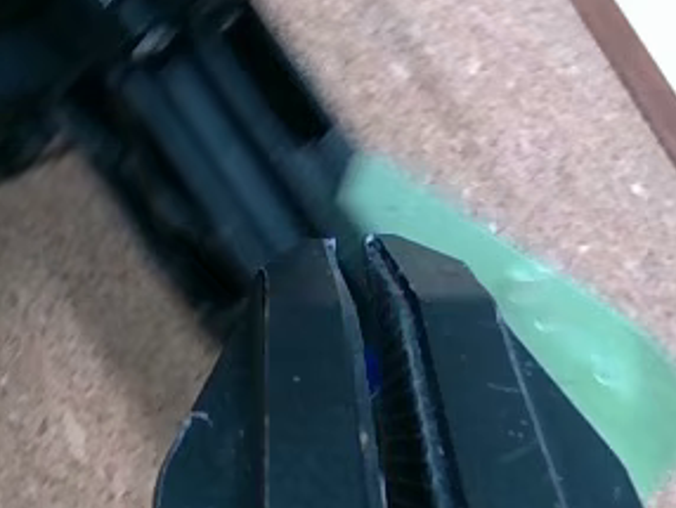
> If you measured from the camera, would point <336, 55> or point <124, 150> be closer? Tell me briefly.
I'd say point <124, 150>.
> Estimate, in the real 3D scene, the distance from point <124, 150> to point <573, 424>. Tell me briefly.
It comes to 7.2 centimeters.
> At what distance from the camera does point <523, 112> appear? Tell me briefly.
Maybe 25.5 centimeters.
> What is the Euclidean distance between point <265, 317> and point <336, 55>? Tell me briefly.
Looks like 16.6 centimeters.
